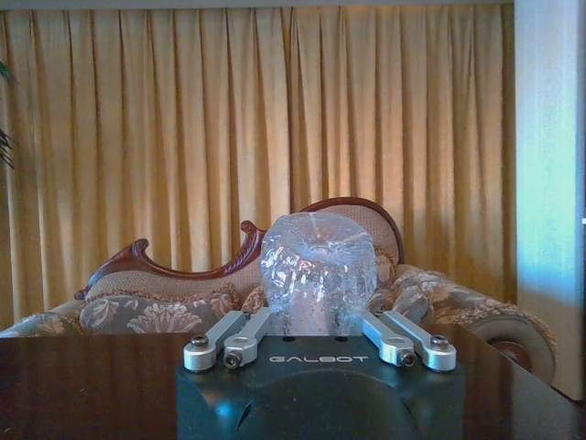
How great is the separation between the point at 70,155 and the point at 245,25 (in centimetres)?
145.0

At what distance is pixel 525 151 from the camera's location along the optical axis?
1.968m

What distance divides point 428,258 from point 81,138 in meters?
2.495

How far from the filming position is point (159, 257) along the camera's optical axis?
2405mm

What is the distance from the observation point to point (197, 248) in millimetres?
2418

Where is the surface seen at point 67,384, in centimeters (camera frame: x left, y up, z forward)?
(31.9, -23.4, 50.9)

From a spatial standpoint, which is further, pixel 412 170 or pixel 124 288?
pixel 412 170

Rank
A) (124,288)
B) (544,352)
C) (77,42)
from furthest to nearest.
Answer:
(77,42), (124,288), (544,352)

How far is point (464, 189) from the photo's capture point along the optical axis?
248.2 cm

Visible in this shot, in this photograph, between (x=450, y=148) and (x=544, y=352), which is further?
(x=450, y=148)

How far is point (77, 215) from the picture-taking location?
238.9 centimetres

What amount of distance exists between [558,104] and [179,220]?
7.306 feet

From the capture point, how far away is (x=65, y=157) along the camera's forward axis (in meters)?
2.363

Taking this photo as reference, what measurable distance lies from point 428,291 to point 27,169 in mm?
2559

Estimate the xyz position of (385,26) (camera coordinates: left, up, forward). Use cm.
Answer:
(-66.0, 133.1, 241.8)

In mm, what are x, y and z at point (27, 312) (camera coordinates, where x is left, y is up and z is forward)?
(1756, -607, 2372)

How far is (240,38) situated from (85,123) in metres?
1.173

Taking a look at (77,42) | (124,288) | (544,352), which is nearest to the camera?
(544,352)

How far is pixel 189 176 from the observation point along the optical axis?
94.26 inches

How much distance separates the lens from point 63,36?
232.5 centimetres

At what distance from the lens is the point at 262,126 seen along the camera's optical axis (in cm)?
239.4

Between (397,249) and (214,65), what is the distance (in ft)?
5.458
